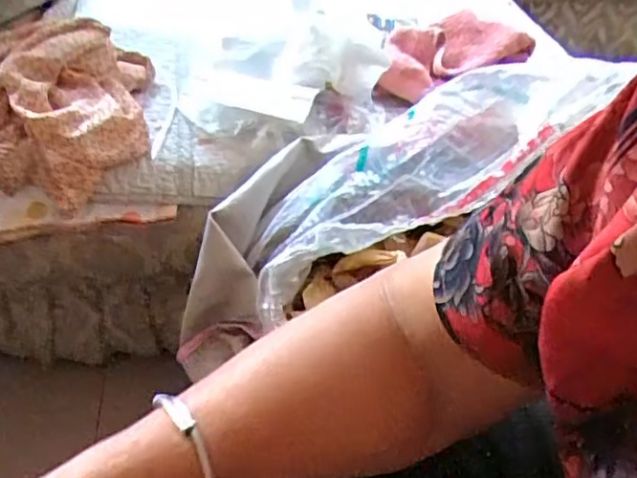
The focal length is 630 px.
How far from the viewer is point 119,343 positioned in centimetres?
93.3

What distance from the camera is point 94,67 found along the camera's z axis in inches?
28.12

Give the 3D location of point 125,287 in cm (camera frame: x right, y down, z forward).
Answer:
(-26.4, 6.6, 84.7)

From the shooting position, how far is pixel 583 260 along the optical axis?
0.21 metres

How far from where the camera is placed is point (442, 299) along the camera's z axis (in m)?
0.31

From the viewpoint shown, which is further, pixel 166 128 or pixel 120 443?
pixel 166 128

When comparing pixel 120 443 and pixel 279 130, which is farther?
pixel 279 130

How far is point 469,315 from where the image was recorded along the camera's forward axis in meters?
0.29

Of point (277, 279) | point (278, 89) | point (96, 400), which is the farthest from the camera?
point (96, 400)

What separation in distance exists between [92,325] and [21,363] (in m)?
0.15

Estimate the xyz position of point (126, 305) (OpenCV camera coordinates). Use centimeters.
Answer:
(-27.1, 9.4, 87.7)

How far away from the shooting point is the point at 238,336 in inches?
24.84

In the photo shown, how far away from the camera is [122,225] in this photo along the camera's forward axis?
67.7 centimetres

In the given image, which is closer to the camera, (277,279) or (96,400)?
(277,279)

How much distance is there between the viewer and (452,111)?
1.814 feet

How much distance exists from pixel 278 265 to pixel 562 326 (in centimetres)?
38.3

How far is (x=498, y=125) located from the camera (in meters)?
0.55

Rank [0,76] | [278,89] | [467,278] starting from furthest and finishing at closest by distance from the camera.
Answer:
[278,89] → [0,76] → [467,278]

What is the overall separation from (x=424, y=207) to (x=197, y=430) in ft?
1.16

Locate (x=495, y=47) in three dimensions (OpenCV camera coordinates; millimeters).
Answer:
(222, -241, 813)

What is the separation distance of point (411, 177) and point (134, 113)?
1.033 ft

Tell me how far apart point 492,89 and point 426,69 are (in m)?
0.23

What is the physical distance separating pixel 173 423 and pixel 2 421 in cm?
87.6
